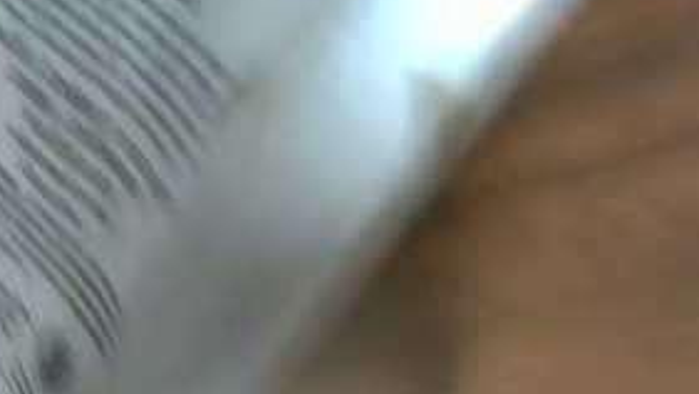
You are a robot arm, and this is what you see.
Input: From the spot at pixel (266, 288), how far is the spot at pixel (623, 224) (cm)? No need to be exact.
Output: 5
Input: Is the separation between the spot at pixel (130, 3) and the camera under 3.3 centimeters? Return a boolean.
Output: False
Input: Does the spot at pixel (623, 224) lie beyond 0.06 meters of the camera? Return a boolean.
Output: True
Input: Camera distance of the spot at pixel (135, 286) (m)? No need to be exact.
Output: 0.09
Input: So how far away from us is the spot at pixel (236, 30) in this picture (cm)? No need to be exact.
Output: 7
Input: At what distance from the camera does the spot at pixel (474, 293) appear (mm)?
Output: 115
